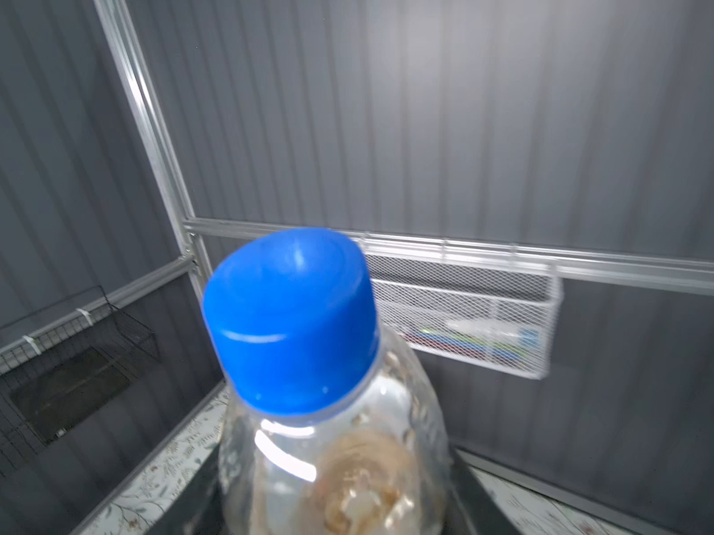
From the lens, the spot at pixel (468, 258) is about 48 cm away.
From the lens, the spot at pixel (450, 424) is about 69 cm away.
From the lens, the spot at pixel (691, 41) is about 31 cm away.
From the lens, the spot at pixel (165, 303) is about 77 cm away.
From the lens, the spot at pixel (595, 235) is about 42 cm away.
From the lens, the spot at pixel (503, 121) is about 40 cm away.
